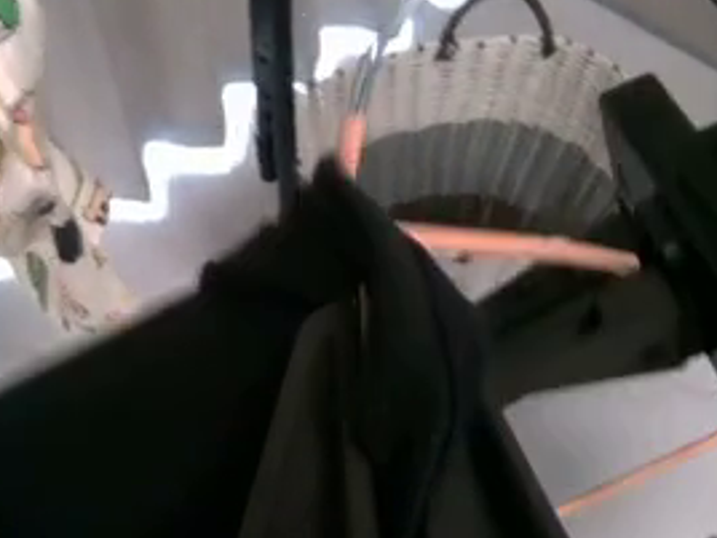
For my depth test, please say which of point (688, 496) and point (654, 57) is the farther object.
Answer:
point (654, 57)
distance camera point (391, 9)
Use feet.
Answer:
~5.9 feet
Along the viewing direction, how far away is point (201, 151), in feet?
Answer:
~5.2 feet
